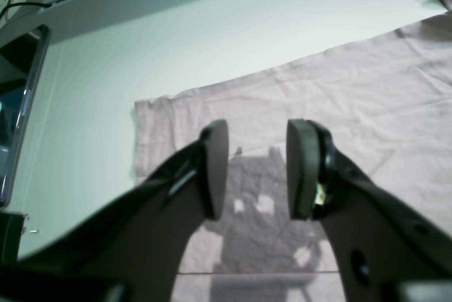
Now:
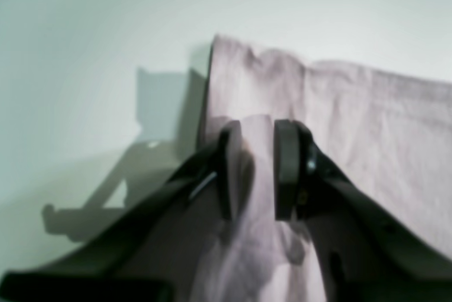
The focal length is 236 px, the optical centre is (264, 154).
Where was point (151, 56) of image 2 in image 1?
[121, 105]
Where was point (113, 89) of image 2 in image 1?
[109, 123]
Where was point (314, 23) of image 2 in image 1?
[181, 67]
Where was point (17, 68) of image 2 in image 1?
[76, 128]
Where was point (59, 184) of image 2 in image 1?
[95, 165]
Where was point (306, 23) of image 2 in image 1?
[178, 68]
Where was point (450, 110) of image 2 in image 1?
[248, 78]
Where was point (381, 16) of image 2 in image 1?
[209, 51]
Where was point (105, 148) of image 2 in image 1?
[109, 146]
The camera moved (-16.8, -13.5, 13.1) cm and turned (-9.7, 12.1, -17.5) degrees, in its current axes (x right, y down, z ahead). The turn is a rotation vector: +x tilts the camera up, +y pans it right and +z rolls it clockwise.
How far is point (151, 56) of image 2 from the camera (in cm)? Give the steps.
Match in image 1: (121, 105)
Lens distortion: small
With the camera's turn undone = (121, 105) rotated by (9.7, -12.1, 17.5) degrees = (63, -12)
Shift in x = 63 - 151 = -88 px
Pixels from centre = 63 - 264 = -201 px
Depth = (focal length · move right - pixels from centre · move ahead) / shift = (236 · (-16.8) - (-201) · 13.1) / (-88) = (-3964.8 - (-2633.1)) / (-88) = -1331.7 / (-88) = 15.1 cm
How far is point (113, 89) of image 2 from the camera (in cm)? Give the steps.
Match in image 1: (109, 123)
Lens distortion: small
With the camera's turn undone = (109, 123) rotated by (9.7, -12.1, 17.5) degrees = (41, 5)
Shift in y = 5 - 89 = -84 px
Pixels from centre = 5 - 154 = -149 px
Depth = (focal length · move down - pixels from centre · move ahead) / shift = (236 · (-13.5) - (-149) · 13.1) / (-84) = (-3186 - (-1951.9)) / (-84) = -1234.1 / (-84) = 14.7 cm
